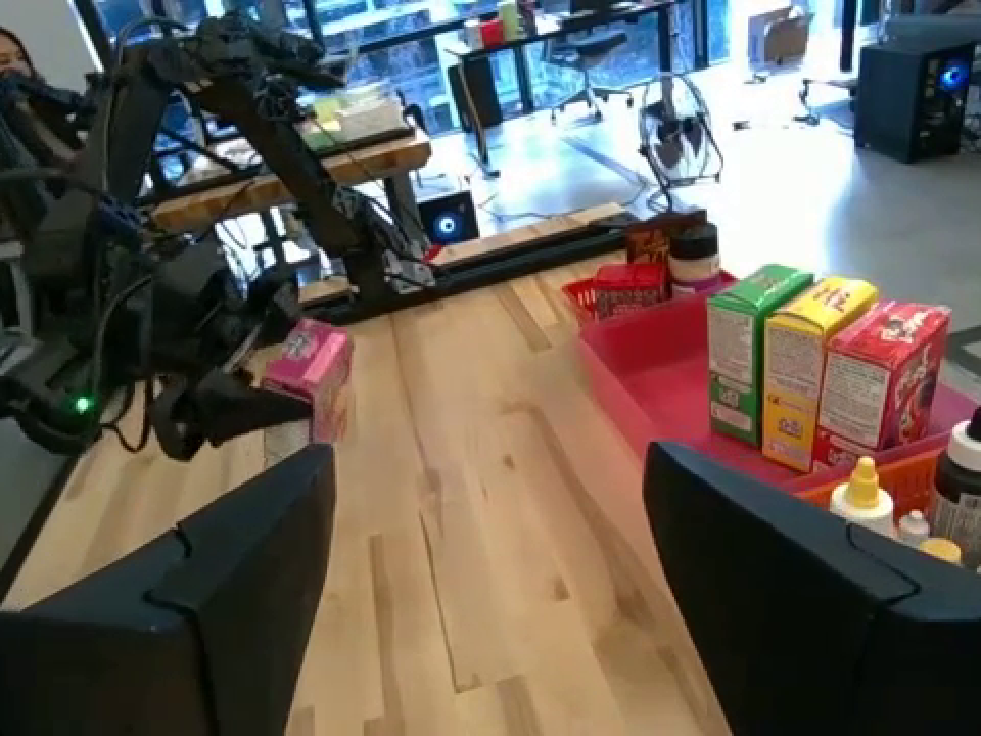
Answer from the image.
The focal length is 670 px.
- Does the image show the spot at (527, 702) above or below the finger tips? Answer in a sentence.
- In the image, the spot at (527, 702) is below the finger tips.
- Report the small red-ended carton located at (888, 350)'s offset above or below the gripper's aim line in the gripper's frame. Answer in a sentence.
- The up/down move of the end effector in its own frame that lines it up with the small red-ended carton located at (888, 350) is 7.4 cm down.
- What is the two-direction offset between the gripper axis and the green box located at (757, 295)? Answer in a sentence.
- In the gripper's own frame, pointing the fingers straight at the green box located at (757, 295) calls for a shift of 21.4 cm right and 6.5 cm down.
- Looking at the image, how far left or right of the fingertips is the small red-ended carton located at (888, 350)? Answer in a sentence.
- Laterally, the small red-ended carton located at (888, 350) lies away from the gripper tips by 25.3 cm right.
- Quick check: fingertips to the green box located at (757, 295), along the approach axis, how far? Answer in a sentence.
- The along-axis distance from the fingertips to the green box located at (757, 295) works out to 36.4 cm.
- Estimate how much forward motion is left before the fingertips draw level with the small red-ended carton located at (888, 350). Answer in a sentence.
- Along the tool axis, the small red-ended carton located at (888, 350) sits beyond the tool tip by 27.3 cm.
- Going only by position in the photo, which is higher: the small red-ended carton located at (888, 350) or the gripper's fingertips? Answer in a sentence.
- The small red-ended carton located at (888, 350) is higher in the photo.
